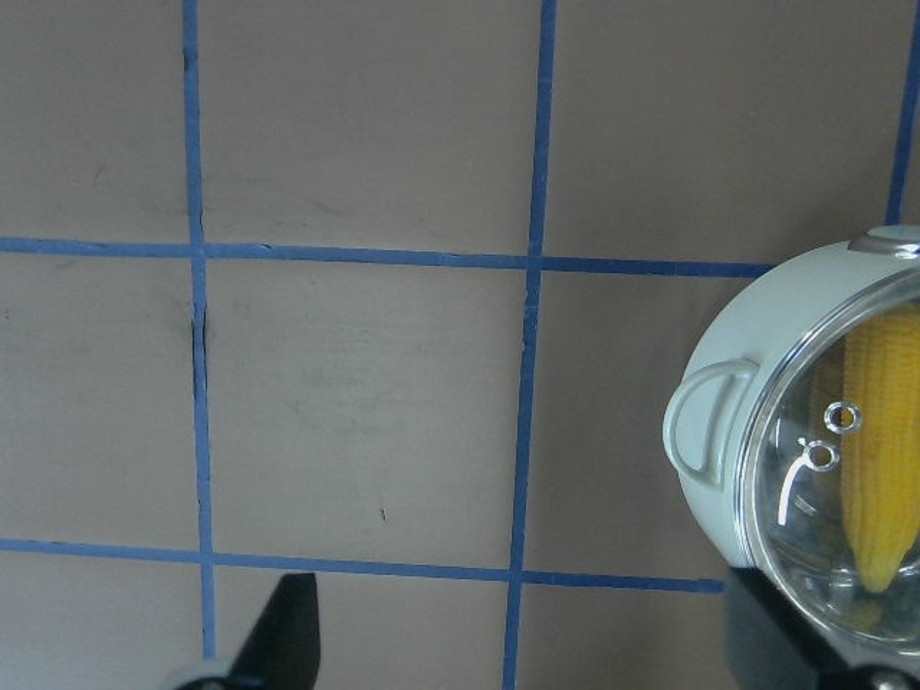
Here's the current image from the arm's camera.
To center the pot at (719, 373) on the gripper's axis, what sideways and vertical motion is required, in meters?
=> You'd move 0.122 meters to the right and 0.024 meters up.
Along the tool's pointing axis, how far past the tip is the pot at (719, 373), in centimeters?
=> Close to 19.3 centimeters.
